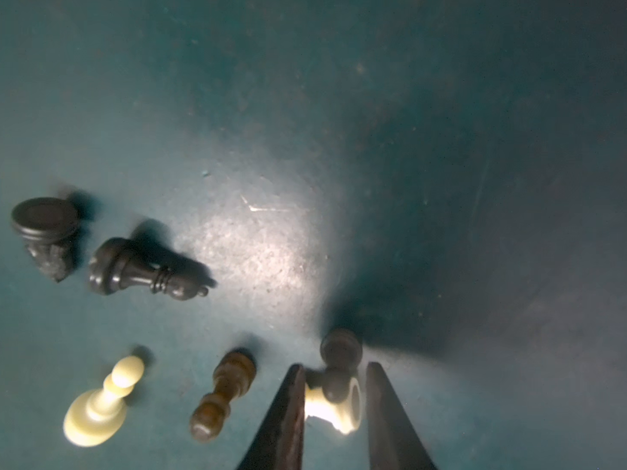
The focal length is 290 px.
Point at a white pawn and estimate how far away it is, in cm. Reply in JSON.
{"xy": [96, 413], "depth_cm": 12.2}
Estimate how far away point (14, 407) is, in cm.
15.4
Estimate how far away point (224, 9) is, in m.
0.09
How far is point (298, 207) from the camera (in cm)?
10.5
